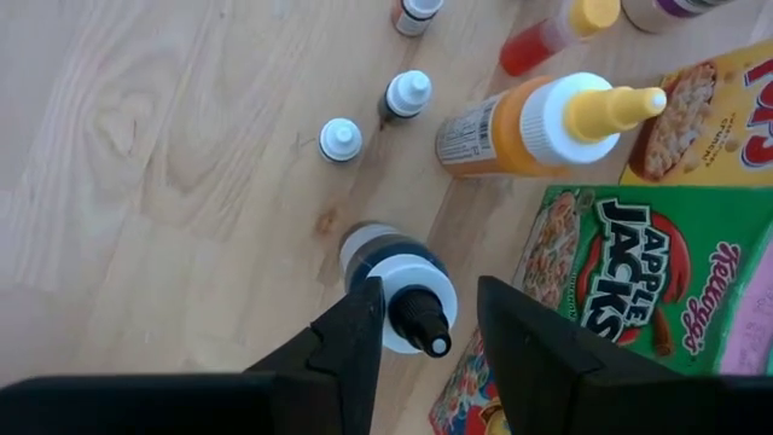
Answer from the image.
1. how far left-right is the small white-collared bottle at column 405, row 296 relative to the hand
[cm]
0.6 cm left
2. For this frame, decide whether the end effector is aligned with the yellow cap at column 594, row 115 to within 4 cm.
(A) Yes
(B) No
B
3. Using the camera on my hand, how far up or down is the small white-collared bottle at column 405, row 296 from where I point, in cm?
0.3 cm down
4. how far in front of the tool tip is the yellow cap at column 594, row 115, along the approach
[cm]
1.0 cm
